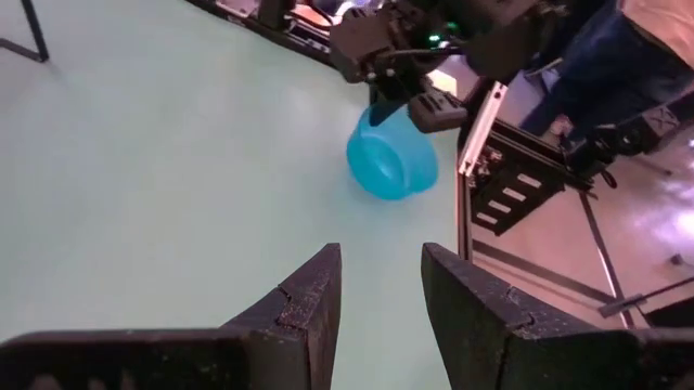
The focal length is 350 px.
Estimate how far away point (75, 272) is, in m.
0.281
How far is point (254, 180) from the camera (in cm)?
40.7
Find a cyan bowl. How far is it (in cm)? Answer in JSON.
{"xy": [392, 163], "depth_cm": 44.6}
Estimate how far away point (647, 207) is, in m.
2.590
